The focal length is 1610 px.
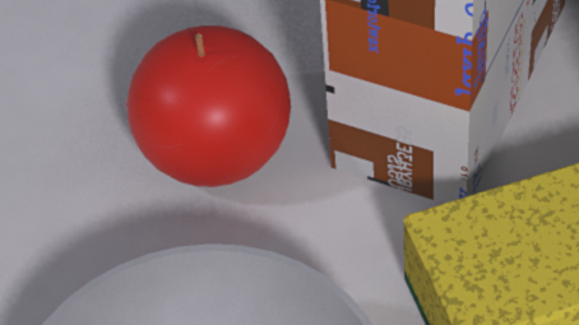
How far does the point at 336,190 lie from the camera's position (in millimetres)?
655

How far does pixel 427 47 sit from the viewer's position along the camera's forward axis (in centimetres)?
58.0

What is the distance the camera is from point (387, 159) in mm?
641

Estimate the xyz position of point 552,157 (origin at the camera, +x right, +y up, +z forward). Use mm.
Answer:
(108, 2, 659)

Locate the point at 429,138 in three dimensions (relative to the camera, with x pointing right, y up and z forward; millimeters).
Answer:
(54, 9, 619)

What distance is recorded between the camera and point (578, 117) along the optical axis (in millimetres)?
671

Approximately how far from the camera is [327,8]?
58.8 centimetres

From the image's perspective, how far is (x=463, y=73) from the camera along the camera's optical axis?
58.2 cm

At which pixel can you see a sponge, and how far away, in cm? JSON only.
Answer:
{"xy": [551, 273], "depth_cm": 57.4}

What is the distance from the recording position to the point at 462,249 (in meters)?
0.583

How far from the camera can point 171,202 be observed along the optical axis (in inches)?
25.83
